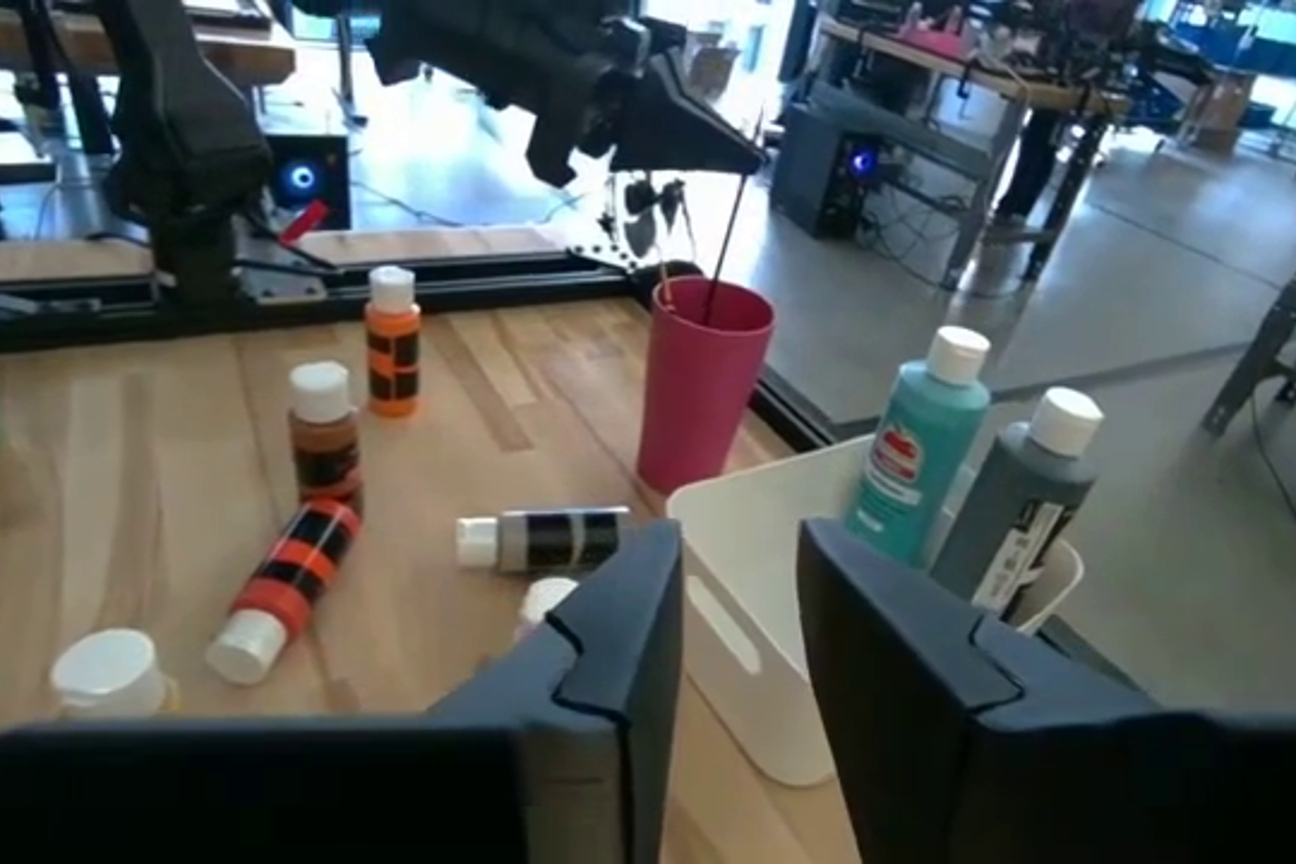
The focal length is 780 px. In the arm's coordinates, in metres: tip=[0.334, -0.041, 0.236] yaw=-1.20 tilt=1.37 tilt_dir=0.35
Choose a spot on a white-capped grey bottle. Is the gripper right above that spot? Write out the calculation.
White-capped grey bottle: at (1035, 478)
Where the gripper would land: below the picture
Offset right in the picture: about 0.171 m
Offset up in the picture: about 0.211 m
Picture right, in the arm's axes = (cos(yaw), sin(yaw)) = (cos(-1.20), sin(-1.20)) = (0.362, -0.932)
Picture up, in the arm's axes = (-sin(yaw), cos(yaw)) = (0.932, 0.362)
Move = offset right * picture right + offset up * picture up = 0.171 * (0.362, -0.932) + 0.211 * (0.932, 0.362) = (0.259, -0.083) m
Goal = tip + move = (0.334, -0.041) + (0.259, -0.083) = (0.593, -0.124) m
Length of the move = sqrt(0.259^2 + (-0.083)^2) = 0.272 m
Lined up (within 0.02 m)? 0.272 >= 0.02, so no
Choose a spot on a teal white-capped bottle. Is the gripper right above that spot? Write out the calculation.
Teal white-capped bottle: at (939, 399)
Where the gripper would land: below the picture
Offset right in the picture: about 0.138 m
Offset up in the picture: about 0.266 m
Picture right, in the arm's axes = (cos(yaw), sin(yaw)) = (cos(-1.20), sin(-1.20)) = (0.362, -0.932)
Picture up, in the arm's axes = (-sin(yaw), cos(yaw)) = (0.932, 0.362)
Move = offset right * picture right + offset up * picture up = 0.138 * (0.362, -0.932) + 0.266 * (0.932, 0.362) = (0.298, -0.032) m
Goal = tip + move = (0.334, -0.041) + (0.298, -0.032) = (0.632, -0.073) m
Length of the move = sqrt(0.298^2 + (-0.032)^2) = 0.300 m
Lined up (within 0.02 m)? 0.300 >= 0.02, so no
